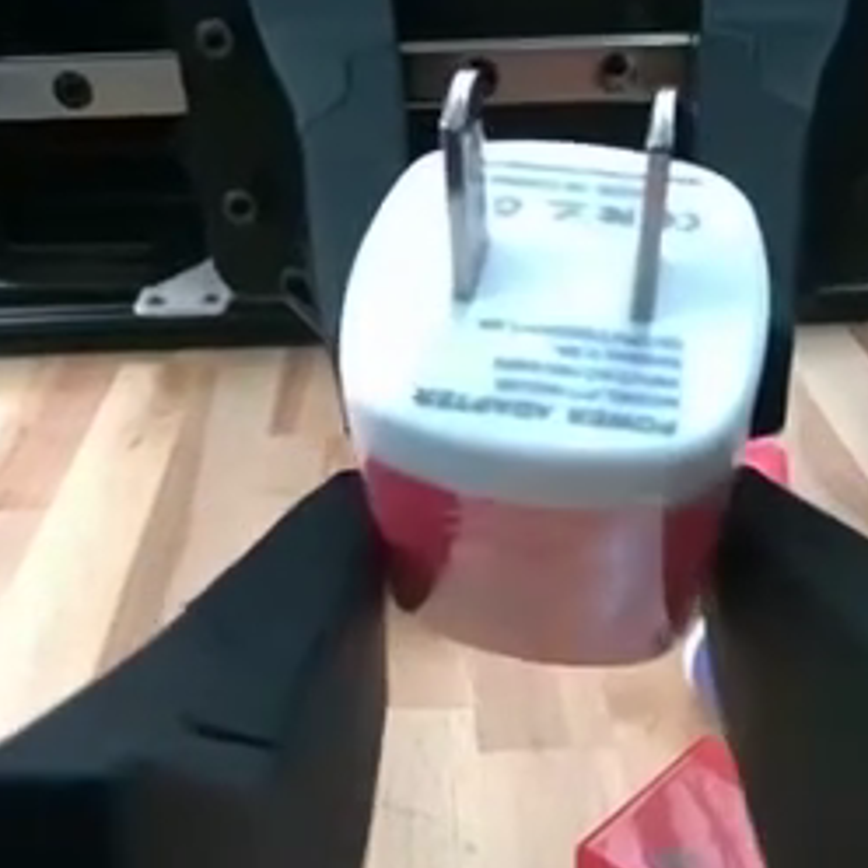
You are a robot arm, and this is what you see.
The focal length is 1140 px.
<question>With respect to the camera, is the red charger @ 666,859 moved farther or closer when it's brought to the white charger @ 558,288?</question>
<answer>closer</answer>
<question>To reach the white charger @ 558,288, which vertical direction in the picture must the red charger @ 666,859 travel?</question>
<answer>up</answer>
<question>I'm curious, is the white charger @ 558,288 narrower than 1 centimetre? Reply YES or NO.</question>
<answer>NO</answer>
